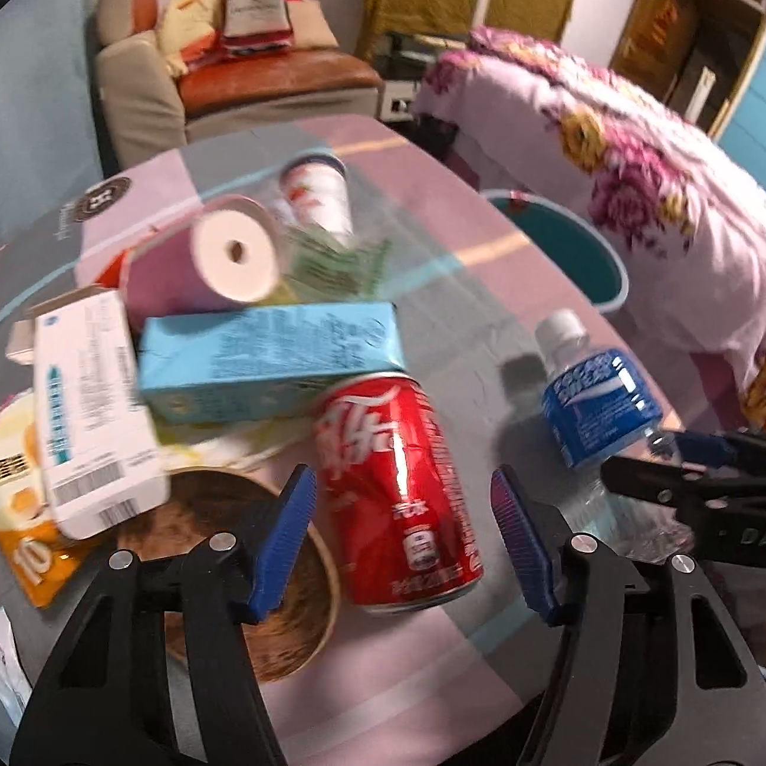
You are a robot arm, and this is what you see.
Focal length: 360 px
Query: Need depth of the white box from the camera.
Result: ~11.0 cm
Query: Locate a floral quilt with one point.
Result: column 677, row 193
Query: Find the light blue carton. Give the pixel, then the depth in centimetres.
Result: column 269, row 359, 13.5 cm
